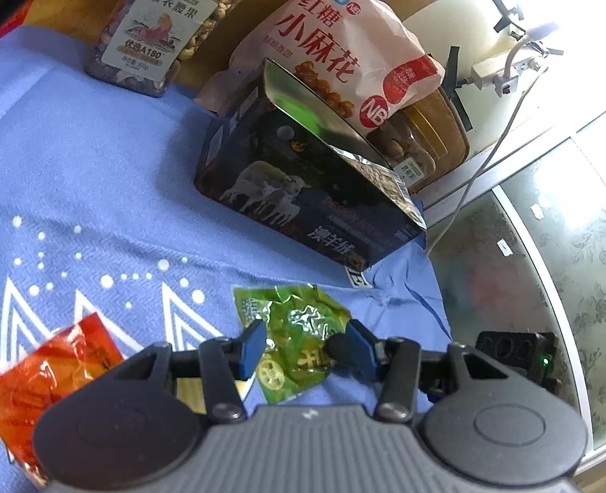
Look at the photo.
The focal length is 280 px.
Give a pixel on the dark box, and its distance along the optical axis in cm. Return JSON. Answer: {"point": [303, 190], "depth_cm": 20.1}
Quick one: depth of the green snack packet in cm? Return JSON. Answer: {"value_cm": 17.1}
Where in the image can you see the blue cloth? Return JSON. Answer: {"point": [114, 171]}
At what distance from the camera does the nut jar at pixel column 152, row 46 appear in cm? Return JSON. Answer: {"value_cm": 15.1}
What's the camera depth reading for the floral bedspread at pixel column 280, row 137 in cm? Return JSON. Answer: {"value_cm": null}
